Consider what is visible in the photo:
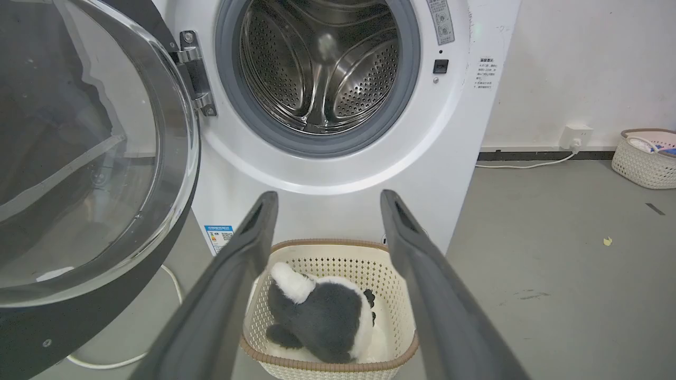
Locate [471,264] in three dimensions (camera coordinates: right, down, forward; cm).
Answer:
(35.9, 20.8, 66.5)

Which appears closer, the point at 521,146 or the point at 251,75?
the point at 251,75

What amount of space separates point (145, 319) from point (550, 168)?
1.45 meters

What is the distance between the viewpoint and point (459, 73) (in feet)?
1.35

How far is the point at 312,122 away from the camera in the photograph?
20.12 inches

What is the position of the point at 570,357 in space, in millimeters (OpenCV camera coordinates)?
(462, 337, 469)

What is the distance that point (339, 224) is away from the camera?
1.934 feet

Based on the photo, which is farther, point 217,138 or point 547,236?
point 547,236

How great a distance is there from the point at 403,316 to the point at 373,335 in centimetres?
8.8

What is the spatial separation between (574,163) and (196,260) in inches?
57.69

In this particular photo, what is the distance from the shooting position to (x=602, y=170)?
0.99m

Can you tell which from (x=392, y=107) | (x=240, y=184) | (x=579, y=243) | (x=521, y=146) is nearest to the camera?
(x=392, y=107)

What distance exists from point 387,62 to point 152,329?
736 millimetres

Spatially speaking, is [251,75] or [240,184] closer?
[251,75]

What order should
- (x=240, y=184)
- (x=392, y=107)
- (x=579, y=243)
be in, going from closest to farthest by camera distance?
1. (x=392, y=107)
2. (x=240, y=184)
3. (x=579, y=243)

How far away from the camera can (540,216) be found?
0.80 meters

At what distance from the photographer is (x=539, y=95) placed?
3.031ft

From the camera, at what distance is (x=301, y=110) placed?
0.50 m

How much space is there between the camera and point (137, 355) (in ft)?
1.65

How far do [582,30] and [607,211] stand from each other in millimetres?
611

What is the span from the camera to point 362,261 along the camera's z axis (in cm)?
55.5

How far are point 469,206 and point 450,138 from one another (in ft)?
1.60

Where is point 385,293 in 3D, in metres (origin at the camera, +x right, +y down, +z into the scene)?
(0.107, 0.229, 0.537)
